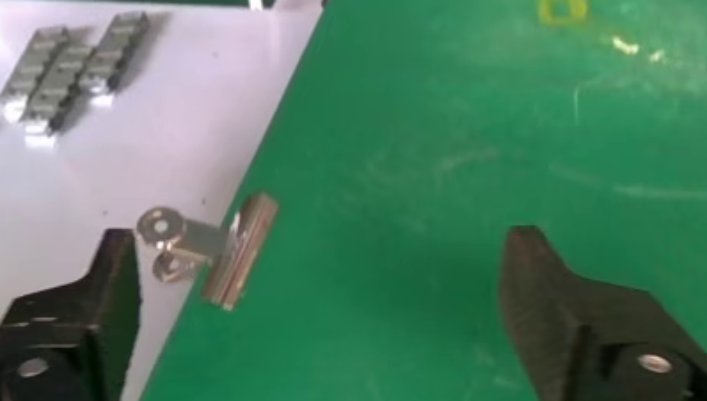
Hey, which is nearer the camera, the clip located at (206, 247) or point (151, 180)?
The clip located at (206, 247).
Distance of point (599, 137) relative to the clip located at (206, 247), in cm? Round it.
22 cm.
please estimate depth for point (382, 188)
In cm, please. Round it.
42 cm.
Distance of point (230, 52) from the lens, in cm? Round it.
71 cm.
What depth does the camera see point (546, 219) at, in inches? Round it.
16 in.
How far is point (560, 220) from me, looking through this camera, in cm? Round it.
40 cm.
